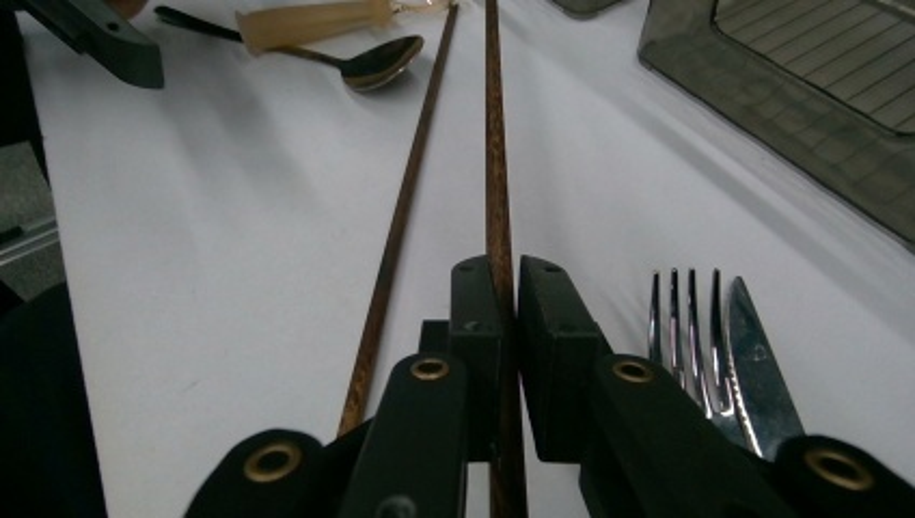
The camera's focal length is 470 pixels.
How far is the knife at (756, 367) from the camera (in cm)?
14.4
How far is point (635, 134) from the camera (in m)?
0.199
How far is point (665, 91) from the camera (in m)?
0.212
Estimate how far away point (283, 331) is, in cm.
16.3
